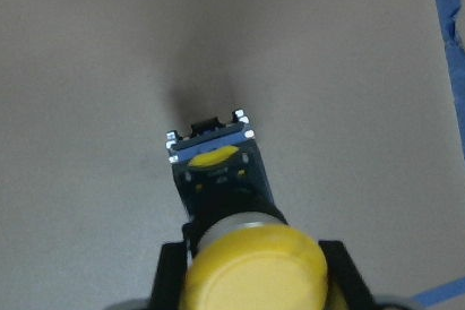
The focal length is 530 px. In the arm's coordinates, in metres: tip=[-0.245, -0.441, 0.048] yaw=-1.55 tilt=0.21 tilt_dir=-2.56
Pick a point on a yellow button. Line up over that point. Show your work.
Yellow button: pixel (253, 286)
Where the gripper would land: (251, 274)
Offset right in the image ~ -0.004 m
Offset up in the image ~ 0.012 m (measured parallel to the ground, though from here the point appears below the landing spot)
Image right, in the arm's axes = (cos(yaw), sin(yaw)) = (cos(-1.55), sin(-1.55)) = (0.021, -1.000)
Image up, in the arm's axes = (-sin(yaw), cos(yaw)) = (1.000, 0.021)
Move = offset right * image right + offset up * image up = -0.004 * (0.021, -1.000) + 0.012 * (1.000, 0.021) = (0.012, 0.004) m
Goal = tip + move = (-0.245, -0.441) + (0.012, 0.004) = (-0.233, -0.437) m
Distance to move = sqrt(0.012**2 + 0.004**2) = 0.013 m
Lined up already (within 0.02 m)? 0.013 < 0.02, so yes
